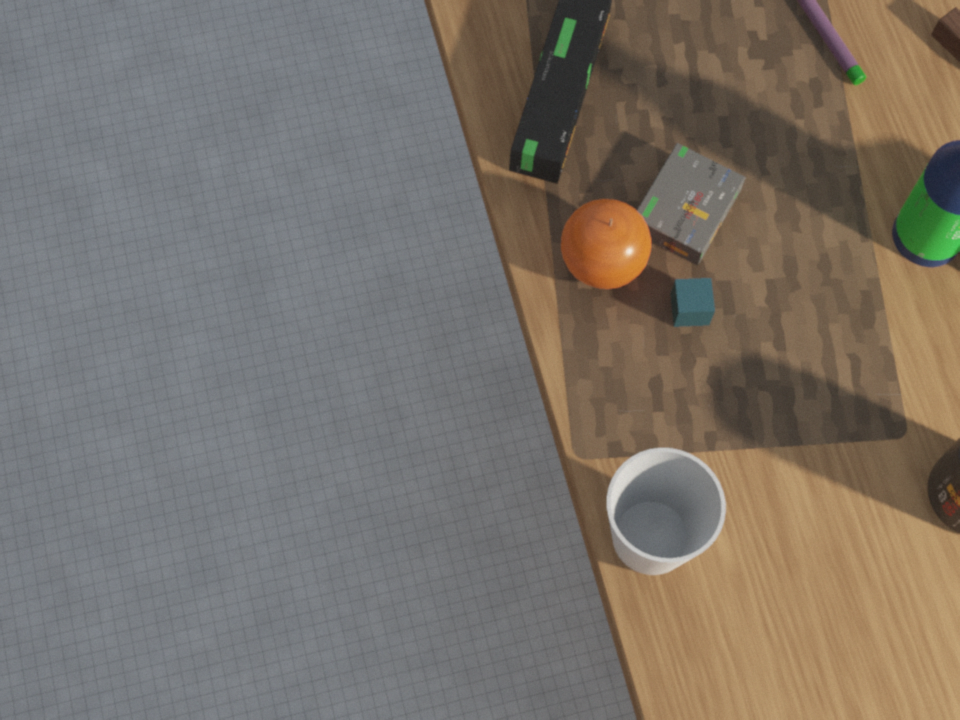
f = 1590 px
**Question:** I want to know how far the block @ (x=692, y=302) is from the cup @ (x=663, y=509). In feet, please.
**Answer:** About 0.6 ft.

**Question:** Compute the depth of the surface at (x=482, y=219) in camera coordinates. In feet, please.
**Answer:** About 7.0 ft from the camera.

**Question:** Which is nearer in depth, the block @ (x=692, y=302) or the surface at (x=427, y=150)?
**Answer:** The block @ (x=692, y=302) is in front.

